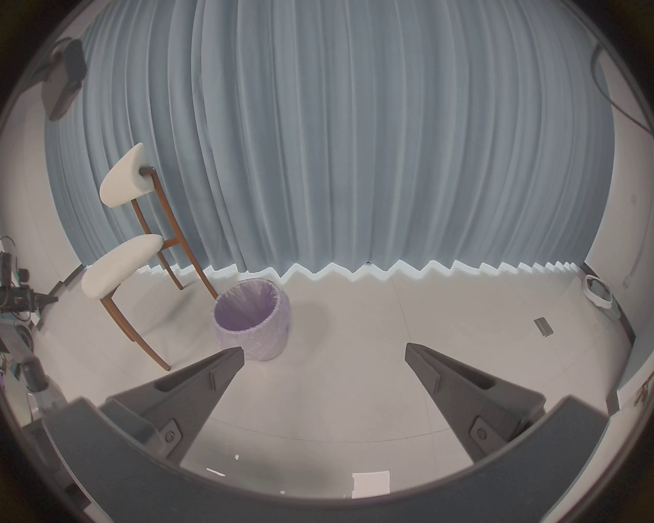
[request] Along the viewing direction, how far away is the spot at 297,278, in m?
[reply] 0.940 m from the camera.
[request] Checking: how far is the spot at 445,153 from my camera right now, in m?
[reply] 0.535 m, roughly.
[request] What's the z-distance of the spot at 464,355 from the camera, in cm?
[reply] I'd say 50.6 cm.
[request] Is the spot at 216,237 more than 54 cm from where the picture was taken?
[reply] yes
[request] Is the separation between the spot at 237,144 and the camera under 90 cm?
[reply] yes
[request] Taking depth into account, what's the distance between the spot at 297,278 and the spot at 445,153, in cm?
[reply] Just about 90.0 cm.
